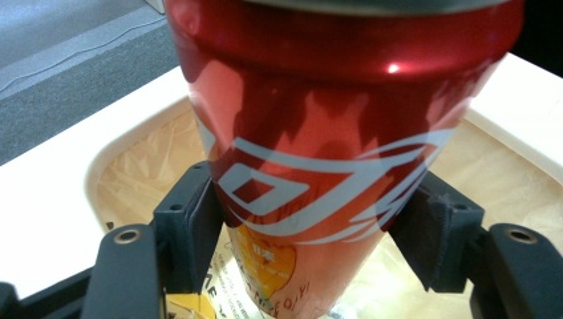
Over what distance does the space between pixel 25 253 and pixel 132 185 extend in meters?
0.193

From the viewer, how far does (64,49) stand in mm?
1323

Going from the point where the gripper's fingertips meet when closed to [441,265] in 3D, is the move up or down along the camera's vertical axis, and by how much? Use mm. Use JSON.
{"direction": "down", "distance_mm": 18}

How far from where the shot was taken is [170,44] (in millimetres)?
1342

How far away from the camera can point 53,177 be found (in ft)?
0.885

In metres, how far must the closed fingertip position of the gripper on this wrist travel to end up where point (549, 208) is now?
0.106

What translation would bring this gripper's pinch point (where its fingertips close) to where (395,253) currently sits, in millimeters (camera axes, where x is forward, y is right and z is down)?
(110, 79, 65)

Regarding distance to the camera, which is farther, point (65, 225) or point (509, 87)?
point (509, 87)

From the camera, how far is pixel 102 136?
294mm

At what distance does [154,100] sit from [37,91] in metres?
1.250

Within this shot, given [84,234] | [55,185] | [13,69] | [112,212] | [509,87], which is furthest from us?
[13,69]

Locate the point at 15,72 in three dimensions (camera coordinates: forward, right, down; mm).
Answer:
(1246, -1158, -380)

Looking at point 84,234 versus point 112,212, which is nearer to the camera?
point 112,212

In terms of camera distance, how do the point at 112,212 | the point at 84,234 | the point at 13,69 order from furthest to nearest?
the point at 13,69 > the point at 84,234 > the point at 112,212

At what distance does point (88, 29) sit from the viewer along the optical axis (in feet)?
4.592

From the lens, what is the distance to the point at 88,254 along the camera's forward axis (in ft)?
0.769

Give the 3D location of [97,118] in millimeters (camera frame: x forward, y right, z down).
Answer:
(306, -196, -44)

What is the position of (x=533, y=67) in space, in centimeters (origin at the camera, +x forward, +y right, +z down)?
(34.8, 30.6, -11.3)

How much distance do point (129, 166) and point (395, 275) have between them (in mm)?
195

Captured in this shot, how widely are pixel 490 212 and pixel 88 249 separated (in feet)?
0.939

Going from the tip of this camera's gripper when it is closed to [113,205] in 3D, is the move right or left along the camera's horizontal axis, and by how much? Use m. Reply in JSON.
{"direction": "left", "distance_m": 0.075}

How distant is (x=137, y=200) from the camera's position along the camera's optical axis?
0.128 meters

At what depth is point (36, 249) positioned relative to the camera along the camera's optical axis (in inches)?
9.28

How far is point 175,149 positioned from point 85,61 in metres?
1.478

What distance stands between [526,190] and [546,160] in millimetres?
20

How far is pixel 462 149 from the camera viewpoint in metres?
0.142

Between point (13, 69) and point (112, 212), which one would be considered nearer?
point (112, 212)
